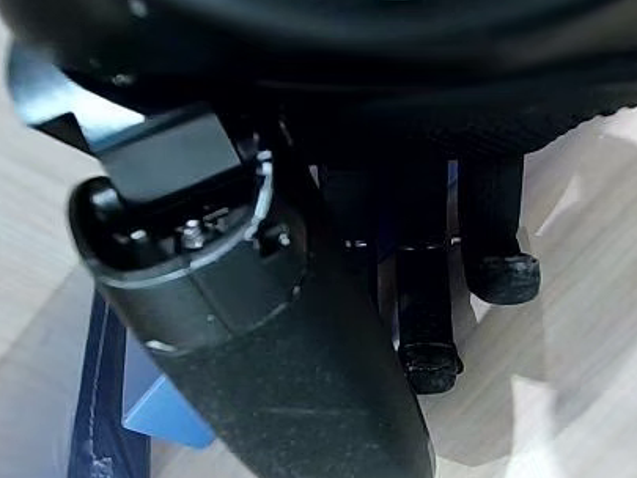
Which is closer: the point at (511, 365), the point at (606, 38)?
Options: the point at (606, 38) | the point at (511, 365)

the point at (606, 38)

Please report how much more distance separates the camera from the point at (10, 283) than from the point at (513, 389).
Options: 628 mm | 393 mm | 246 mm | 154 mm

246 mm

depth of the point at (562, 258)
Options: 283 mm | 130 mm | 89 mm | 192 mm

130 mm

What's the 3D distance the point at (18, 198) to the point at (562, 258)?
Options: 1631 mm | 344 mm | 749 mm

344 mm

